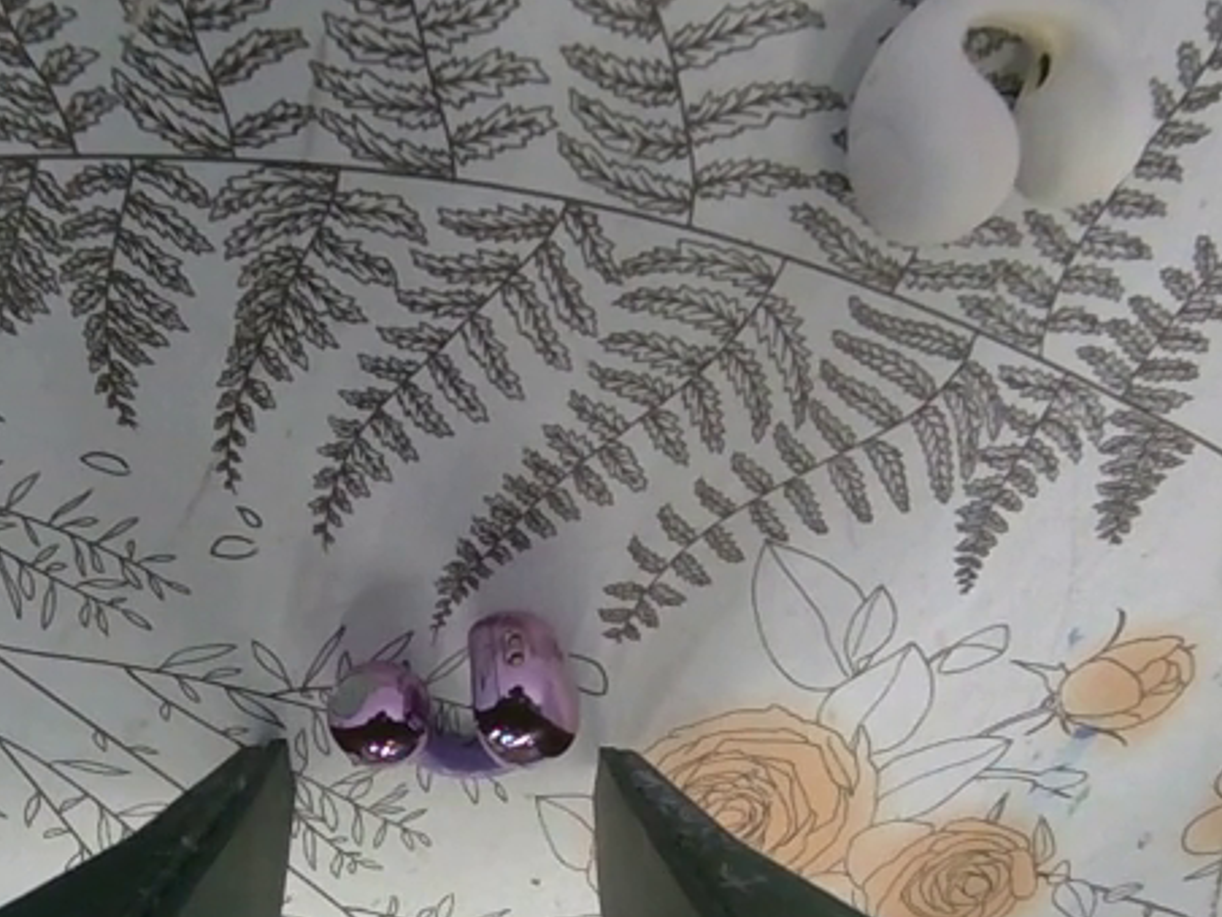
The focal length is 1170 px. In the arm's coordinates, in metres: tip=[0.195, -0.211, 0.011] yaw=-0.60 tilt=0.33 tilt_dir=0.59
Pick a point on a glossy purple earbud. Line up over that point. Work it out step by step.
Glossy purple earbud: pixel (523, 691)
Spot straight below the gripper: (434, 756)
Offset right in the image ≈ 0.010 m
Offset up in the image ≈ 0.017 m
Image right, in the arm's axes = (cos(yaw), sin(yaw)) = (cos(-0.60), sin(-0.60)) = (0.825, -0.565)
Image up, in the arm's axes = (-sin(yaw), cos(yaw)) = (0.565, 0.825)
Move = offset right * image right + offset up * image up = 0.010 * (0.825, -0.565) + 0.017 * (0.565, 0.825) = (0.018, 0.008) m
Goal = tip + move = (0.195, -0.211) + (0.018, 0.008) = (0.213, -0.203) m
Length of the move = sqrt(0.018^2 + 0.008^2) = 0.01970 m
Lined up before moving (within 0.02 m)? 0.01970 < 0.02, so yes
